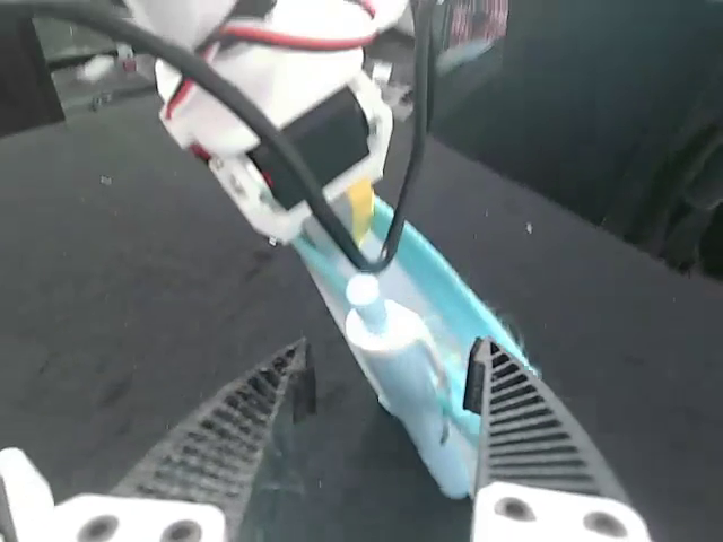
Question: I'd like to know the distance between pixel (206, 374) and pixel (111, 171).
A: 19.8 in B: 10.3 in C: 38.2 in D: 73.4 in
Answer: B: 10.3 in

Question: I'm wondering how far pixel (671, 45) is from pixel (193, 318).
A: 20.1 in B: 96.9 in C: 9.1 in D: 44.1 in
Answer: A: 20.1 in

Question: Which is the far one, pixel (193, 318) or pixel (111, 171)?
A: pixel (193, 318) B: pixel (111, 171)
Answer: B: pixel (111, 171)

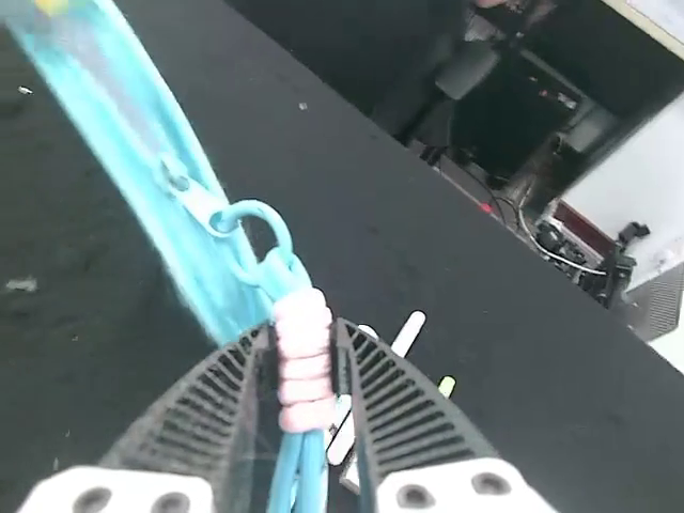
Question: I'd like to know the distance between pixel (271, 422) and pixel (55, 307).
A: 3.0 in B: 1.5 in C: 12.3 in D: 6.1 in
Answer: D: 6.1 in

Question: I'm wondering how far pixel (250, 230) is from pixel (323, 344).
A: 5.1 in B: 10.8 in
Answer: B: 10.8 in

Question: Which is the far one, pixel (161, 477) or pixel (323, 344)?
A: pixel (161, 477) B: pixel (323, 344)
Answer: B: pixel (323, 344)

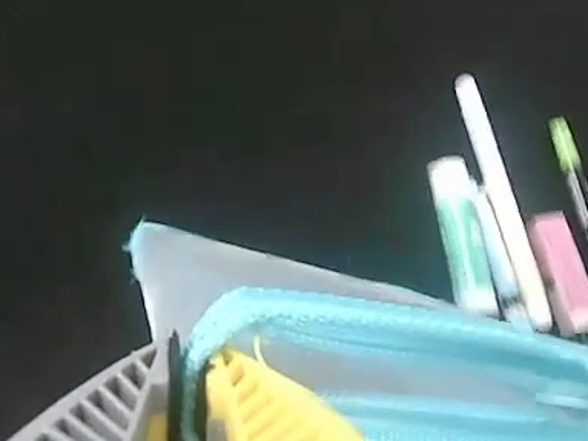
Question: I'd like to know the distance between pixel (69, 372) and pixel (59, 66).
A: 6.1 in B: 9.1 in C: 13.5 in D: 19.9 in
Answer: A: 6.1 in

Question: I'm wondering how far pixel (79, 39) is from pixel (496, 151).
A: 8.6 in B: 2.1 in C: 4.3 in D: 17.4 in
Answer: A: 8.6 in

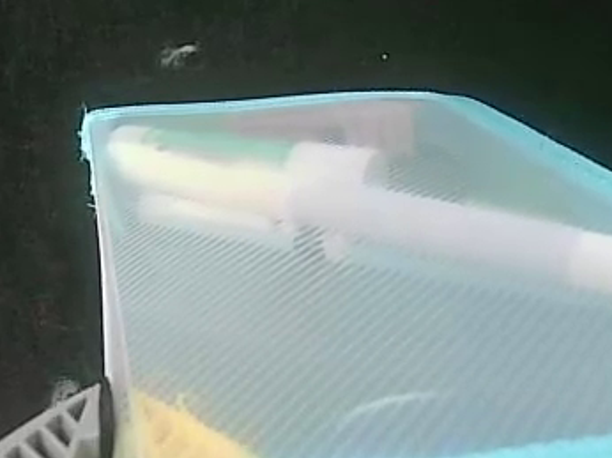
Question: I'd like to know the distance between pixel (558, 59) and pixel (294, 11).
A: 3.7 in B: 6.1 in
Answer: A: 3.7 in

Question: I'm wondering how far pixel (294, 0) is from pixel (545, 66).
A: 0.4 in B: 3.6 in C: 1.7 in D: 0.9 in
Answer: B: 3.6 in

